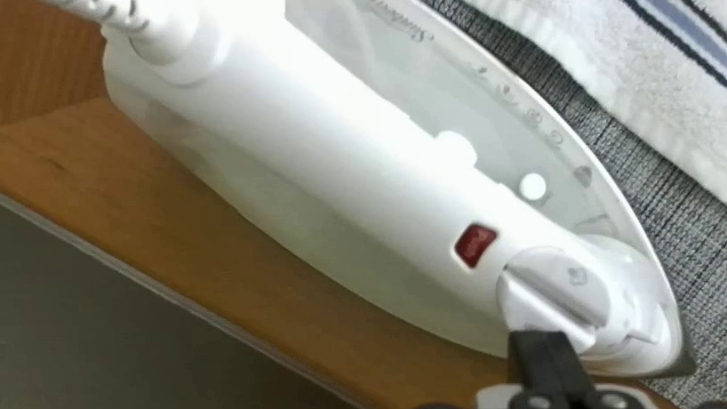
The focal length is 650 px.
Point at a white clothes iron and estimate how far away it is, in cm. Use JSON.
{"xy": [359, 127], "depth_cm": 16.7}
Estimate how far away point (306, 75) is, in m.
0.166
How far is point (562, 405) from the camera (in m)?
0.127
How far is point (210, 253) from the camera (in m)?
0.307
